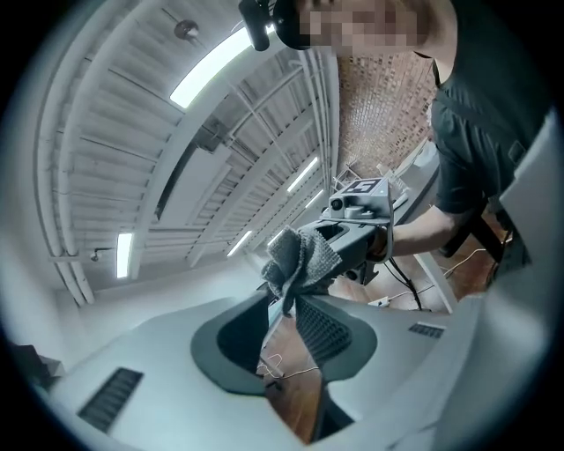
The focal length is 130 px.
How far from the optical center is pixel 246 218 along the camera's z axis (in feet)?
17.003

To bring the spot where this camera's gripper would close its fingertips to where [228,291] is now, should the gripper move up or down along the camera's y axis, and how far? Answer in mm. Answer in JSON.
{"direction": "down", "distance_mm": 2476}

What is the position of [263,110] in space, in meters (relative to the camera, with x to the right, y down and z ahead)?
(-0.339, -2.241, 2.178)

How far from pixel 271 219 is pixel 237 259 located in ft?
8.273

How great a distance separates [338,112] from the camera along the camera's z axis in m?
2.626

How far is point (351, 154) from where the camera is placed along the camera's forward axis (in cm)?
408.0

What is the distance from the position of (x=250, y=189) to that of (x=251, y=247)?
3.642 m

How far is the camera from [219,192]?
314.9cm

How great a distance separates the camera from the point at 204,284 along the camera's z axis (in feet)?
12.856

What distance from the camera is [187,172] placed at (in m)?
1.826

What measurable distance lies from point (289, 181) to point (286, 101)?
9.462 ft

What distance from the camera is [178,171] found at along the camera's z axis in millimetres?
1826

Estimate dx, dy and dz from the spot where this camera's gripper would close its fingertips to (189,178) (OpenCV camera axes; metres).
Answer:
(-1.555, -0.809, 1.836)

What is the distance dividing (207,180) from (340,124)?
3.844m

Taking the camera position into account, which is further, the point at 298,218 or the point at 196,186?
the point at 298,218

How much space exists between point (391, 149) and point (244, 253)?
22.463 feet

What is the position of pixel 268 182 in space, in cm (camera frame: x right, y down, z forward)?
(-43.1, -136.6, 441.6)

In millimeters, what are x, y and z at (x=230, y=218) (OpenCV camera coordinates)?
(-1720, -130, 4361)

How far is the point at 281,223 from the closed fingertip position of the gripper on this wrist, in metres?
5.994

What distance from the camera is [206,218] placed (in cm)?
347.9

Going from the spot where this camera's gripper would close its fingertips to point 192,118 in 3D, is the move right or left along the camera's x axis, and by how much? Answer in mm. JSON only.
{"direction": "left", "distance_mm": 1198}

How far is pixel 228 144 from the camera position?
195.8 cm

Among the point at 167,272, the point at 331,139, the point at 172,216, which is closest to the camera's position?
the point at 172,216

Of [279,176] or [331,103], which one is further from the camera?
[279,176]

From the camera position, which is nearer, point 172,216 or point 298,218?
point 172,216

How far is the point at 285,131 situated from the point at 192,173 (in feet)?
8.056

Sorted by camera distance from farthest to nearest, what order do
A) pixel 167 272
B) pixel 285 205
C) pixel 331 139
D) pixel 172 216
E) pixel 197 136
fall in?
pixel 285 205
pixel 331 139
pixel 167 272
pixel 172 216
pixel 197 136
